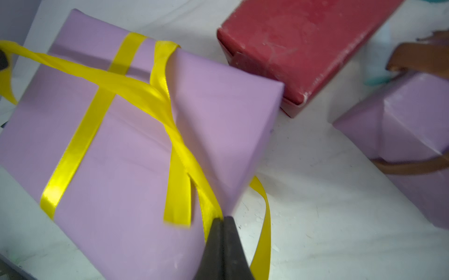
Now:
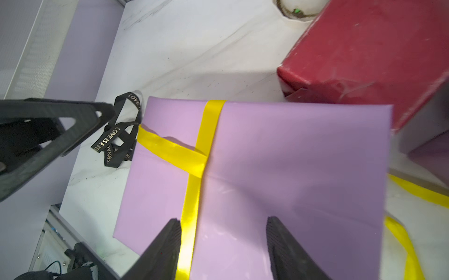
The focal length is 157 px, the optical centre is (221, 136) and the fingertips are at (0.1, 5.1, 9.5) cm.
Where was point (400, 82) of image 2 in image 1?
[316, 50]
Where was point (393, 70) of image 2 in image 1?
[312, 40]
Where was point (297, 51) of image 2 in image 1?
[237, 14]
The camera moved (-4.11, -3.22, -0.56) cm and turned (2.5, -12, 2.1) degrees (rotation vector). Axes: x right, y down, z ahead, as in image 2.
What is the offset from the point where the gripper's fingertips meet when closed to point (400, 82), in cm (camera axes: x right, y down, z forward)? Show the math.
In image 1: (316, 50)
Lens distortion: small
Without the rotation = (316, 50) rotated by (-2.5, 12, -2.1) degrees = (361, 41)
Disparity in y = 41 - 82 = -41 px
Pixels from centre = 41 - 136 = -95 px
Depth = (focal length · move down - pixels from centre · move ahead) / disparity = (157 · (-3.22) - (-95) · (-0.56)) / (-41) = (-505.54 - 53.2) / (-41) = -558.74 / (-41) = 13.6 cm
Right of the camera ≈ 15.5 cm
Down from the camera ≈ -4.4 cm
From the fingertips = (right, down, depth) - fingertips = (15.5, -4.4, 13.6) - (0.1, 5.1, 9.5) = (15.4, -9.5, 4.1) cm
Would the fingertips close on that exact spot? no
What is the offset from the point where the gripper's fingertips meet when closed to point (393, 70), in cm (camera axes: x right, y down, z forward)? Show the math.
In image 1: (312, 40)
Lens distortion: small
Without the rotation = (312, 40) rotated by (-2.5, 12, -2.1) degrees = (355, 31)
Disparity in y = 31 - 70 = -39 px
Pixels from centre = 31 - 136 = -105 px
Depth = (focal length · move down - pixels from centre · move ahead) / disparity = (157 · (-3.22) - (-105) · (-0.56)) / (-39) = (-505.54 - 58.8) / (-39) = -564.34 / (-39) = 14.5 cm
Right of the camera ≈ 15.9 cm
Down from the camera ≈ -5.7 cm
From the fingertips = (right, down, depth) - fingertips = (15.9, -5.7, 14.5) - (0.1, 5.1, 9.5) = (15.8, -10.8, 5.0) cm
Would the fingertips close on that exact spot? no
